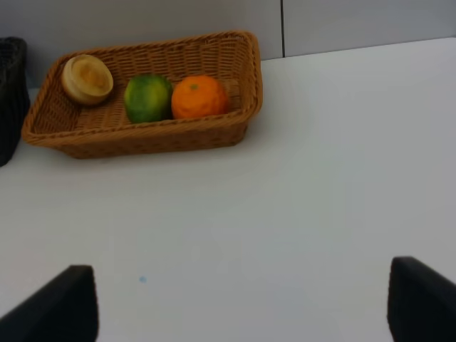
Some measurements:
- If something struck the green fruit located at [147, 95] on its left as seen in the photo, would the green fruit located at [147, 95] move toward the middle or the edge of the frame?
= the middle
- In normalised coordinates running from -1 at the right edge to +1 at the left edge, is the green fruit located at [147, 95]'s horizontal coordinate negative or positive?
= positive
